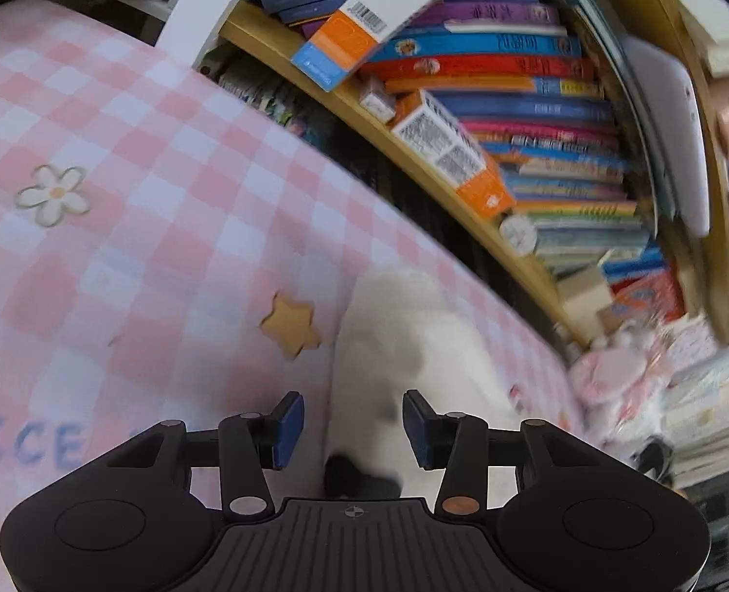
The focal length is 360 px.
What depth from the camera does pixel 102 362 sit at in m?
0.115

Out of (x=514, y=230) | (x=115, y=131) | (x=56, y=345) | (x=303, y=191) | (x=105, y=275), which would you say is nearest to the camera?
(x=56, y=345)

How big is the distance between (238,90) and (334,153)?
120mm

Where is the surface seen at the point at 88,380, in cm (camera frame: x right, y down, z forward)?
(-10.6, 3.1, 10.8)

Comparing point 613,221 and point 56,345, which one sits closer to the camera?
point 56,345

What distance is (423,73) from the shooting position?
0.984ft

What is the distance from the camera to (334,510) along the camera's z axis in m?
0.058

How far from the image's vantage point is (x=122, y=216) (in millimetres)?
145

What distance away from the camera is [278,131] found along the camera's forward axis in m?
0.257

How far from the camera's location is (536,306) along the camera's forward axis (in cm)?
47.4

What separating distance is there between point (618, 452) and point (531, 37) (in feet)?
2.235

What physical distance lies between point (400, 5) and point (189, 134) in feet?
0.554

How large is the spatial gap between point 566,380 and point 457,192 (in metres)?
0.346

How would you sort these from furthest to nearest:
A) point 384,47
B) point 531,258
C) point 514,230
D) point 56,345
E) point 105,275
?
point 531,258 > point 514,230 > point 384,47 > point 105,275 > point 56,345

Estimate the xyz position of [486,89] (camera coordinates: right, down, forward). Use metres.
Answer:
(0.119, -0.204, 0.302)

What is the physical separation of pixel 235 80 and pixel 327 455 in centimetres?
33.1

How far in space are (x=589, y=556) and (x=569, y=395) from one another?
20.59 inches

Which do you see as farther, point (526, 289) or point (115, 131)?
point (526, 289)

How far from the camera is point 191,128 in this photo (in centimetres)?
19.7

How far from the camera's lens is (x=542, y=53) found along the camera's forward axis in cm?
26.2

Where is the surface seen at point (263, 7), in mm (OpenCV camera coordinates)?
(-90, -270, 250)

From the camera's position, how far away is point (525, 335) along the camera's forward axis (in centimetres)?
42.2

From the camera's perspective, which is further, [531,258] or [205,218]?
[531,258]
